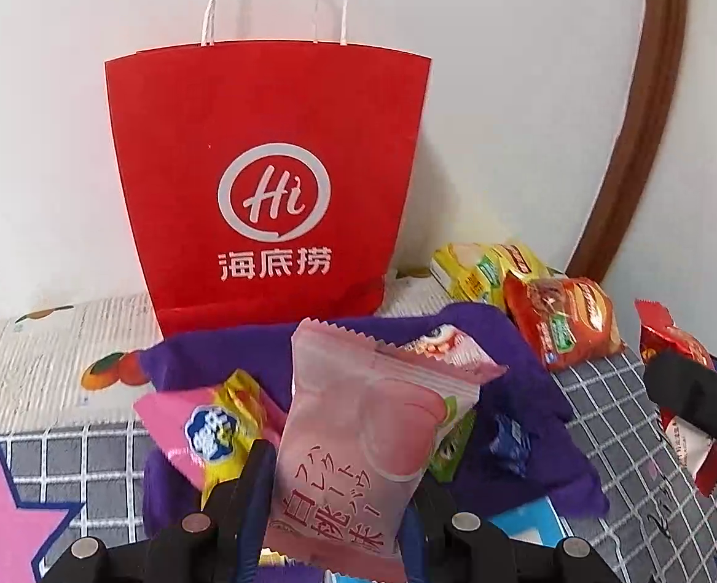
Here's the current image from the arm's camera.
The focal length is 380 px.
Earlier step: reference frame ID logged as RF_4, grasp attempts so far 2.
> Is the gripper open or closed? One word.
Closed
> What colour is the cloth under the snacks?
Dark purple
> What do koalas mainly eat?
Koalas mainly eat eucalyptus leaves.
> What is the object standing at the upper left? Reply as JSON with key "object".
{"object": "red paper bag"}
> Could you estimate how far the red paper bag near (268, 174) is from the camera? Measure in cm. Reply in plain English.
Somewhere near 26.0 centimeters.
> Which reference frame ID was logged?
RF_4
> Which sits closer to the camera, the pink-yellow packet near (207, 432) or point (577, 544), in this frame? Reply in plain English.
That would be point (577, 544).
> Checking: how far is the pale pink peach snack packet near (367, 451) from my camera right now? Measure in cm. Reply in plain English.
About 8.8 centimeters from the camera.
